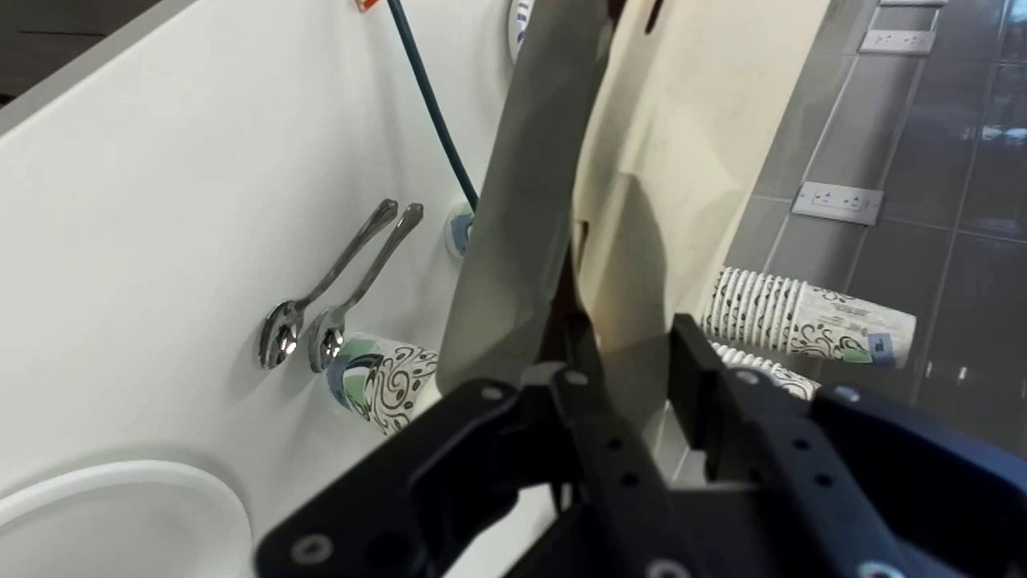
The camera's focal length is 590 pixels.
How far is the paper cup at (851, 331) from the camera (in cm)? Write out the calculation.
Physical size ≈ 6.9 cm
Opposite edges: (845, 361), (858, 299)
Size in pixels = √((858 − 845)² + (361 − 299)²) = 63 px
Distance from the camera = focal length × physical size ÷ size in pixels = 590 × 6.9 ÷ 63 = 64.6 cm
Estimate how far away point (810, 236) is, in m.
0.86
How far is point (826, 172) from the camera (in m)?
0.93
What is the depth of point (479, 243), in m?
0.18
